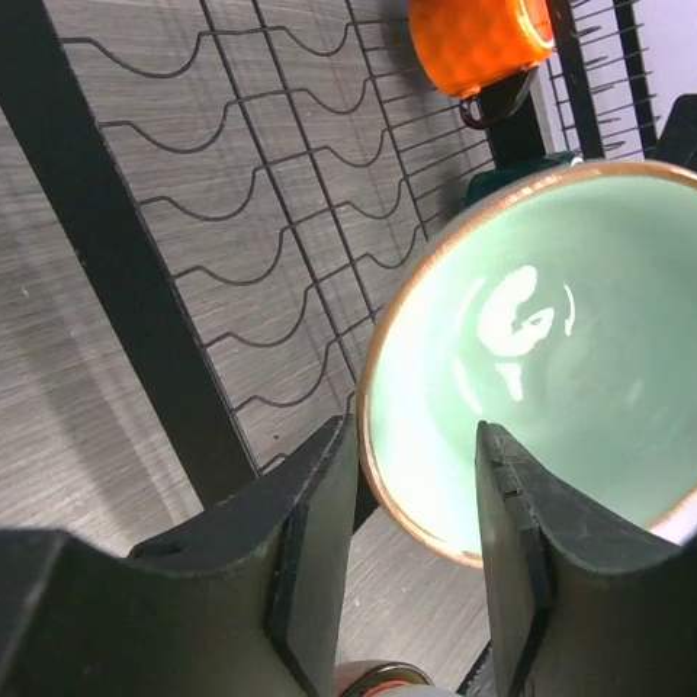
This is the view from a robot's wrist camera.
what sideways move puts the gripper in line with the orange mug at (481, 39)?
Right: 46 mm.
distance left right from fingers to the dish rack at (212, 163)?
Left: 112 mm.
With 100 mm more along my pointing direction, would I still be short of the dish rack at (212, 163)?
Yes.
